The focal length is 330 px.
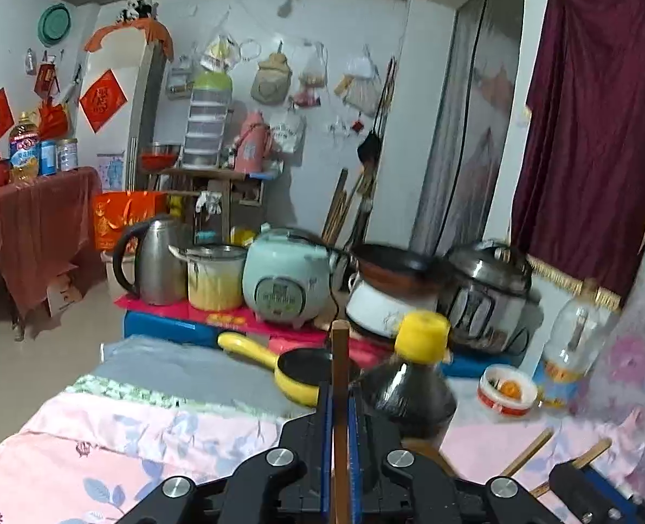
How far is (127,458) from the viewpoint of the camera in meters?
0.312

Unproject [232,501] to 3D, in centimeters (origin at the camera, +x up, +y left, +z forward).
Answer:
(-5.3, 2.1, 5.9)

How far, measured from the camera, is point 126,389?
0.452m

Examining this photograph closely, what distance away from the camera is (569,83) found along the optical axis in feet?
2.198

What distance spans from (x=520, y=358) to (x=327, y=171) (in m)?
1.746

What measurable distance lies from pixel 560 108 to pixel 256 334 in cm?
105.5

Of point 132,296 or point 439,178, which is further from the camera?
point 439,178

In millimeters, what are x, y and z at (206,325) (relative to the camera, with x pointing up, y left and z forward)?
(-143, 275, 742)

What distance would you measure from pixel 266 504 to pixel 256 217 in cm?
204.5

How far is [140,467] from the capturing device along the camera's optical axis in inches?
11.98

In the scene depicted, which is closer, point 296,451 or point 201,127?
point 296,451

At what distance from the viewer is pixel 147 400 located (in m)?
0.437

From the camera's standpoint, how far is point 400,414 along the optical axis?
0.632 ft

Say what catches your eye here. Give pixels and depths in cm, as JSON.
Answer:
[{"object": "yellow pan", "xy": [295, 368], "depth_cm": 55.6}, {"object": "thin upright wooden utensil", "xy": [340, 374], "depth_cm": 11.1}]

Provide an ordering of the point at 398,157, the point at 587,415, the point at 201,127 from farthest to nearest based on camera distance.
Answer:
1. the point at 398,157
2. the point at 201,127
3. the point at 587,415

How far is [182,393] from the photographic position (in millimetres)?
489

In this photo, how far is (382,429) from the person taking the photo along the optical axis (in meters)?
0.092

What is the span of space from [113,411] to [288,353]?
13.04 inches
